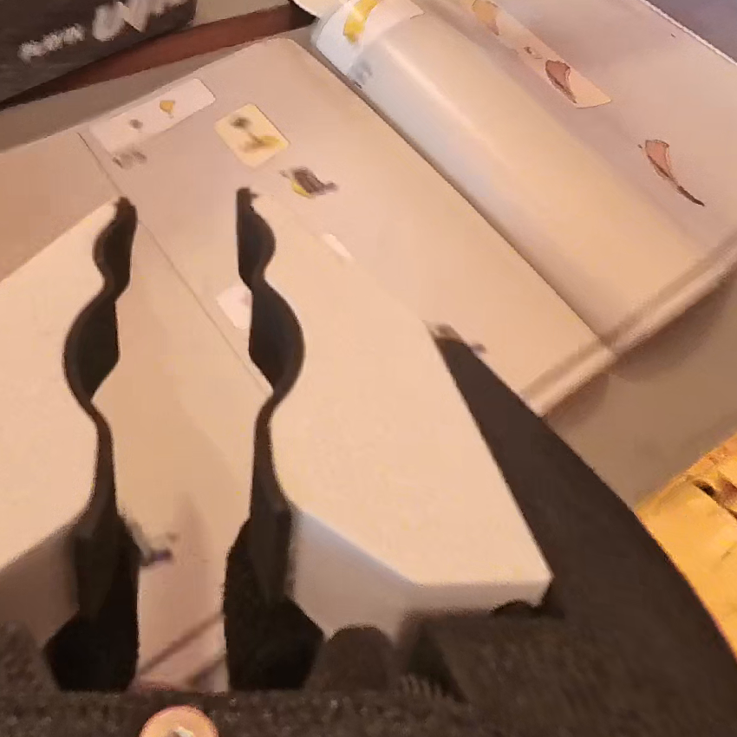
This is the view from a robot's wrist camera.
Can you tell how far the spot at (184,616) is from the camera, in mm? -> approx. 194 millimetres
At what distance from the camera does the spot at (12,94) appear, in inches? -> approx. 9.8 inches
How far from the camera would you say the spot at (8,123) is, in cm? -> approx. 24.9 centimetres
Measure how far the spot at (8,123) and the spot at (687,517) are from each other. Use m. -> approx. 0.265 metres
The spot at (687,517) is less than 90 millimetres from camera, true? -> no
